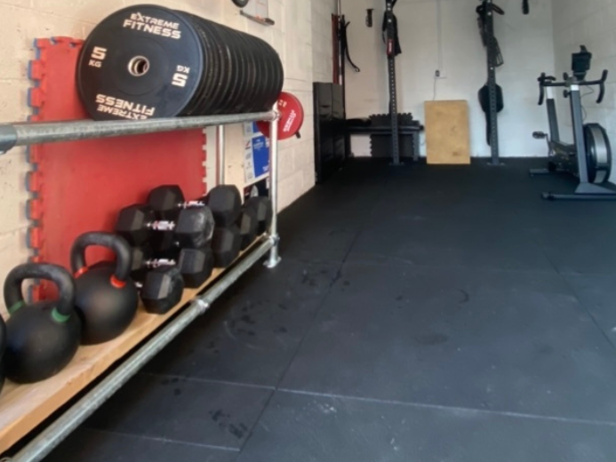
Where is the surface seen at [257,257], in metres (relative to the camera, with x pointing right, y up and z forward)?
(-0.23, -0.13, 2.38)

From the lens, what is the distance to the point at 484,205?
12.9ft

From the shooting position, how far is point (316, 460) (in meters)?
1.18

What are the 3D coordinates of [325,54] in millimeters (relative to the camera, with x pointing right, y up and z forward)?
(240, 2227, 6399)

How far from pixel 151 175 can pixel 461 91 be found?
5828 millimetres

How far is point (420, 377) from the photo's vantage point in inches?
60.0

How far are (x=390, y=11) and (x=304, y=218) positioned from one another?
3.81 m

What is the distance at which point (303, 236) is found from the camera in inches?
127

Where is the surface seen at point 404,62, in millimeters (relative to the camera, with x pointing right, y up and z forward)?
(1372, 2377, 7077)

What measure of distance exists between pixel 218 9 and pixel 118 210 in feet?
4.99

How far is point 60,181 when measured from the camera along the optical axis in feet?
5.37

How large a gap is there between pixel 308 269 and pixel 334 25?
5.24 m

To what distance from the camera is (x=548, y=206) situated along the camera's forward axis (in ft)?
12.5

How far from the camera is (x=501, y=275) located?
2357 millimetres

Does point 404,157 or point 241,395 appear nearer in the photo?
point 241,395

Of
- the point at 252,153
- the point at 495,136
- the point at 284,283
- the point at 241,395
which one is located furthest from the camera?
the point at 495,136

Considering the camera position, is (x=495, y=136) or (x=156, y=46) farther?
(x=495, y=136)

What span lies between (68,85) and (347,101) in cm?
610

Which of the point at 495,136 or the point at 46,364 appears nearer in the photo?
the point at 46,364

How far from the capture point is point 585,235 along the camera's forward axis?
2.96m

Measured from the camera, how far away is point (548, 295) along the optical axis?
2088mm

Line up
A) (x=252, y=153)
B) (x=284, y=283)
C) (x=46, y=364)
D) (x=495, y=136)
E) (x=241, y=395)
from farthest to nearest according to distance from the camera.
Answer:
(x=495, y=136) > (x=252, y=153) > (x=284, y=283) > (x=241, y=395) > (x=46, y=364)

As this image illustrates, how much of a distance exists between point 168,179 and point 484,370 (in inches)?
59.0
